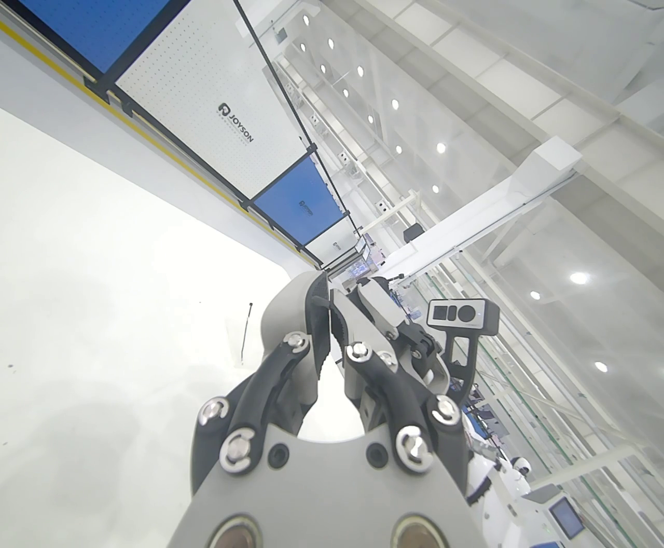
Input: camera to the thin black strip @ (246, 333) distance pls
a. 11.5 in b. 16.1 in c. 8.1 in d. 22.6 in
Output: b. 16.1 in
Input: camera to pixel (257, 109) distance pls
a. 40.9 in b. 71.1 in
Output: b. 71.1 in
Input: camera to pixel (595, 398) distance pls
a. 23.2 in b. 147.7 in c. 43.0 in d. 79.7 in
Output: b. 147.7 in
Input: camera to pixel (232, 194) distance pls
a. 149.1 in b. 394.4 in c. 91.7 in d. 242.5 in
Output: c. 91.7 in
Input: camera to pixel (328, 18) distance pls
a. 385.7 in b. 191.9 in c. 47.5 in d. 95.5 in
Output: b. 191.9 in
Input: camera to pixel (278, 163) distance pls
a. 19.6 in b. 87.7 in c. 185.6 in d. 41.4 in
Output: b. 87.7 in
